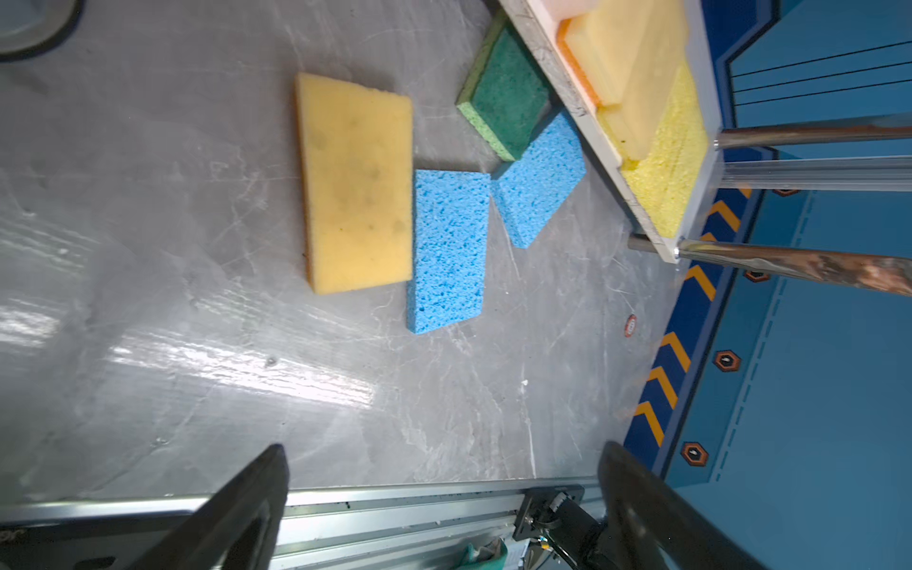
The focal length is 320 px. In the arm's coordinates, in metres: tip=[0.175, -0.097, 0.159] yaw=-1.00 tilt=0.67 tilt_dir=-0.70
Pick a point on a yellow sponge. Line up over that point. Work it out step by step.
Yellow sponge: at (357, 181)
Where the gripper would land: (297, 306)
Gap right in the picture: about 0.038 m
Gap up in the picture: about 0.074 m
Picture right, in the arm's axes = (cos(yaw), sin(yaw)) = (cos(-1.00), sin(-1.00)) = (0.540, -0.841)
Picture up, in the arm's axes = (-sin(yaw), cos(yaw)) = (0.841, 0.540)
Move = gap right * picture right + gap up * picture up = 0.038 * (0.540, -0.841) + 0.074 * (0.841, 0.540) = (0.083, 0.008) m
Target = tip + move = (0.175, -0.097) + (0.083, 0.008) = (0.258, -0.089) m
Distance to move = sqrt(0.083^2 + 0.008^2) = 0.083 m
Lined up to begin with (within 0.02 m)? 0.083 >= 0.02, so no
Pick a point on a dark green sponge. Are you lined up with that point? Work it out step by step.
Dark green sponge: at (507, 89)
Where the gripper would land: (297, 306)
Gap right in the picture: about 0.168 m
Gap up in the picture: about 0.142 m
Picture right, in the arm's axes = (cos(yaw), sin(yaw)) = (cos(-1.00), sin(-1.00)) = (0.540, -0.841)
Picture up, in the arm's axes = (-sin(yaw), cos(yaw)) = (0.841, 0.540)
Move = gap right * picture right + gap up * picture up = 0.168 * (0.540, -0.841) + 0.142 * (0.841, 0.540) = (0.210, -0.065) m
Target = tip + move = (0.175, -0.097) + (0.210, -0.065) = (0.385, -0.162) m
Distance to move = sqrt(0.210^2 + (-0.065)^2) = 0.220 m
Lined up (within 0.02 m)? 0.220 >= 0.02, so no
